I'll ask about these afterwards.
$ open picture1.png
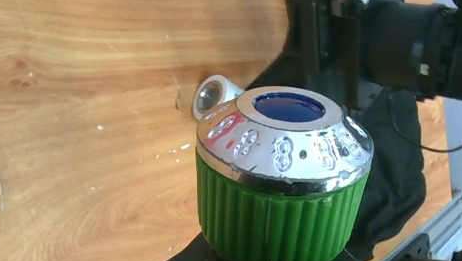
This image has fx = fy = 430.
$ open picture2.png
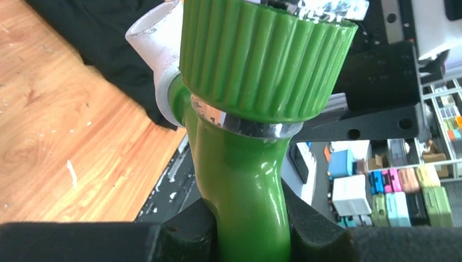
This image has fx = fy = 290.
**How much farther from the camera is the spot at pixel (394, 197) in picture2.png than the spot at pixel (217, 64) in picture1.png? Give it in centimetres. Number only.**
316.6

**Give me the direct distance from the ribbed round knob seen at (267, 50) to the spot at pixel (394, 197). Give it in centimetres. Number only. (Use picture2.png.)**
416.7

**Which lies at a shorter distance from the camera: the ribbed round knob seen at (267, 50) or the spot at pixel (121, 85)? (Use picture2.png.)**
ribbed round knob seen at (267, 50)

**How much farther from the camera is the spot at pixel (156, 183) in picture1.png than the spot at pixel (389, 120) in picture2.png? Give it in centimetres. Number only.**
14.0

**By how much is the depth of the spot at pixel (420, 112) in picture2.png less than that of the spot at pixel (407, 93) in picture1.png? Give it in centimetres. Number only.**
36.7

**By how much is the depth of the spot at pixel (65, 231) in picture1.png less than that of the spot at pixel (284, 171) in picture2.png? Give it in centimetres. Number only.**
60.9

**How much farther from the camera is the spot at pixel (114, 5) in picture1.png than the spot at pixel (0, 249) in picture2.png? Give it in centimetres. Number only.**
27.3

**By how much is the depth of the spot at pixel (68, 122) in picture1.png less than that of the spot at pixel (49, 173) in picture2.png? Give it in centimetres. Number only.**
7.4

